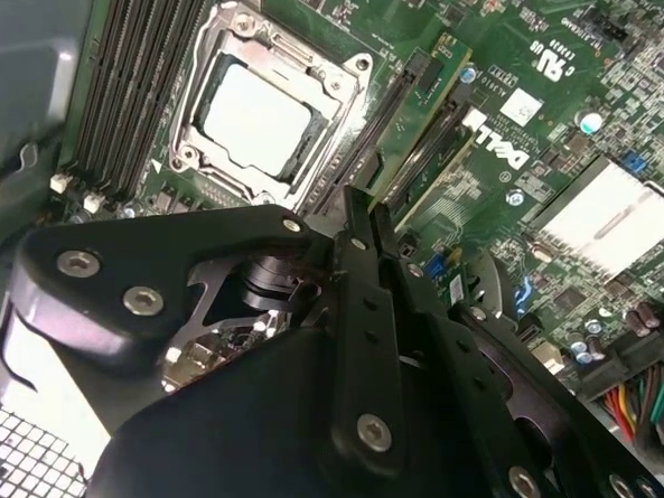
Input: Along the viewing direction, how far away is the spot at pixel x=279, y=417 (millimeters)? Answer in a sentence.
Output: From the lens, the spot at pixel x=279, y=417 is about 68 mm away.
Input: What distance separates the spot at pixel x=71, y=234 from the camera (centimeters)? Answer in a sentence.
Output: In camera coordinates, the spot at pixel x=71, y=234 has a depth of 7.7 cm.
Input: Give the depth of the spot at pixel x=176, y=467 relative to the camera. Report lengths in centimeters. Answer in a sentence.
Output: The spot at pixel x=176, y=467 lies at roughly 5.6 cm from the camera.
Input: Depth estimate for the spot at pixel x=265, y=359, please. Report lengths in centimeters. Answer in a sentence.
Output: Along the camera's viewing axis, the spot at pixel x=265, y=359 is 7.8 cm out.
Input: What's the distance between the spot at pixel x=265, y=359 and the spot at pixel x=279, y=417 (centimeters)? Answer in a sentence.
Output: The Euclidean distance from the spot at pixel x=265, y=359 to the spot at pixel x=279, y=417 measures 1.2 cm.
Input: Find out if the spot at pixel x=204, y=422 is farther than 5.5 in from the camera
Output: no
